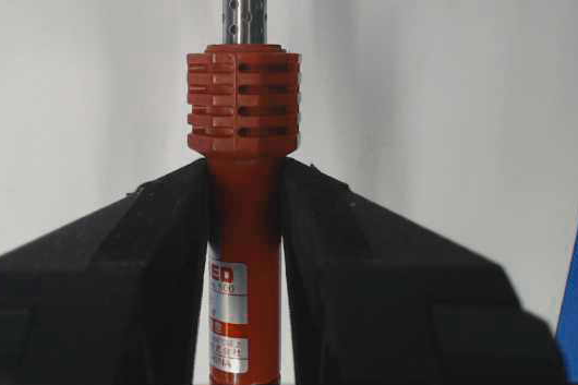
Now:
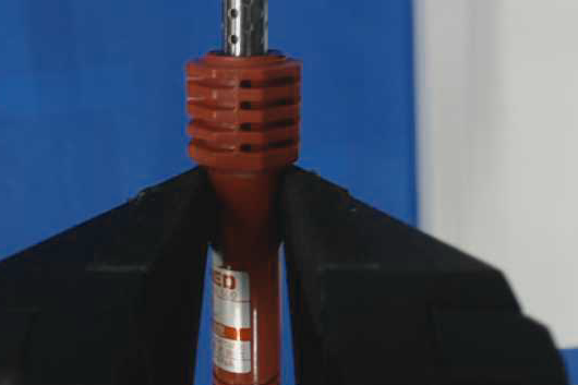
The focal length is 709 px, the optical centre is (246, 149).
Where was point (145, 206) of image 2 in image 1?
on the gripper
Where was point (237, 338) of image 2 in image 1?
moved
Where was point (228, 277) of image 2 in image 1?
moved
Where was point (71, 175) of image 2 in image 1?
out of view
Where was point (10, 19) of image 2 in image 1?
out of view
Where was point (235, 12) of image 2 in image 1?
moved
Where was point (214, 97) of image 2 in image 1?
moved
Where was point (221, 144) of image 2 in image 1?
moved
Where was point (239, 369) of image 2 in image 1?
moved
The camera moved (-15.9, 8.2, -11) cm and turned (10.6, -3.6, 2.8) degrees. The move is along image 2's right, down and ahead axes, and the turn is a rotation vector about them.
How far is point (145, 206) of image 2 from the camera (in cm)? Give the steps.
Same point in image 1: it moves with the camera, so can't triangulate
Depth by eye ≈ 11.2 cm
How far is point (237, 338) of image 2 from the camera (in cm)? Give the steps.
Same point in image 1: it moved, so can't triangulate
Depth by eye ≈ 15.5 cm
